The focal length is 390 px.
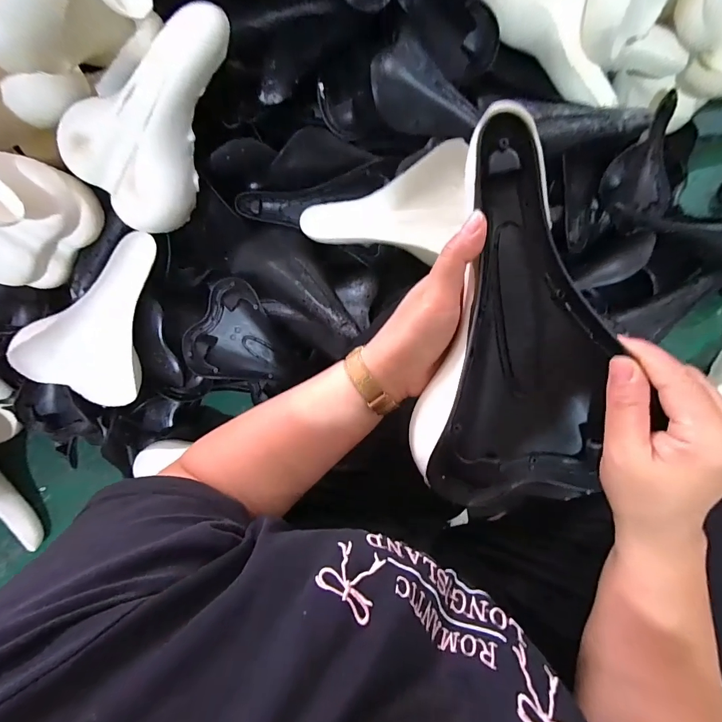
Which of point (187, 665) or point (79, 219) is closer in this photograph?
point (187, 665)

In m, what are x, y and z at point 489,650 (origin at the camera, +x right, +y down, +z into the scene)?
(0.076, 0.172, 0.217)

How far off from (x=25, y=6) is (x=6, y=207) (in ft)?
0.734

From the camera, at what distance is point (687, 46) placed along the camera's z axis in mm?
663

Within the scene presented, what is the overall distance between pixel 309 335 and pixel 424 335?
37.3cm

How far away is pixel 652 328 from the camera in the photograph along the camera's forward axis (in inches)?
28.09

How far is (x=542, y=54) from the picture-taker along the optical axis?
1.904 feet

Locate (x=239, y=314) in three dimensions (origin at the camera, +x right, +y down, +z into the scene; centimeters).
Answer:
(-19.0, -7.0, 61.3)

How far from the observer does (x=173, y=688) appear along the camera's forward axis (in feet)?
0.452

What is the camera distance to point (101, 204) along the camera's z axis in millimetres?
543

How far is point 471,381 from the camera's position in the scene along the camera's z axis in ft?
0.840

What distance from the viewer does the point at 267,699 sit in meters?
0.147

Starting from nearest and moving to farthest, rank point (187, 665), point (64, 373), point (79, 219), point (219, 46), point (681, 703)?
1. point (187, 665)
2. point (681, 703)
3. point (219, 46)
4. point (79, 219)
5. point (64, 373)

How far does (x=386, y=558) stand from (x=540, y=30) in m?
0.694

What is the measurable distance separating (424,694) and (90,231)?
638 millimetres

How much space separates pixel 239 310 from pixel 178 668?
0.519 metres

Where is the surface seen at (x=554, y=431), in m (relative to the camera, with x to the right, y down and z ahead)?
(0.143, 0.053, 0.285)

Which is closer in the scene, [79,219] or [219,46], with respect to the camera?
[219,46]

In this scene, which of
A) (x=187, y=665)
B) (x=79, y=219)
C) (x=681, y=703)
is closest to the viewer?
(x=187, y=665)

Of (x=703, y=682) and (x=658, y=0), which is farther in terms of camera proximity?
(x=658, y=0)

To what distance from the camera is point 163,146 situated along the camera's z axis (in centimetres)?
48.0

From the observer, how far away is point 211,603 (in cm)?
17.4

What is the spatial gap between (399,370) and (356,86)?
0.520 m
